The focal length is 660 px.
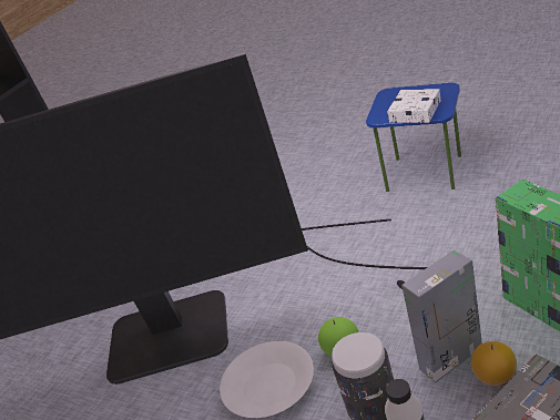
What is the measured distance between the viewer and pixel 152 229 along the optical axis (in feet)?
3.512

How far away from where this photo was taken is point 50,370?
121.8cm

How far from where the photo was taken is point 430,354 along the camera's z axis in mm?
918

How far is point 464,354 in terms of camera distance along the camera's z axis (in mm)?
963

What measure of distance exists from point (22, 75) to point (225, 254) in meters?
0.911

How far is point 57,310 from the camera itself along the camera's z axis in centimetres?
113.9

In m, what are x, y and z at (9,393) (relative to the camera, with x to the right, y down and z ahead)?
(-0.482, 0.330, 1.198)

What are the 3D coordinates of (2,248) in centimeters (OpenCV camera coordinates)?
(-43.0, 6.2, 106.1)

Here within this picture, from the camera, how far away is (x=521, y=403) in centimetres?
82.4

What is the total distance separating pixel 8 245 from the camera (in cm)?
105.8

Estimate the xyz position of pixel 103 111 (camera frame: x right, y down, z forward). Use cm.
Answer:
(-24.5, -13.7, 95.6)

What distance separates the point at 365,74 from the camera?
1879 millimetres

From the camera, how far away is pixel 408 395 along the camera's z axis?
799 mm
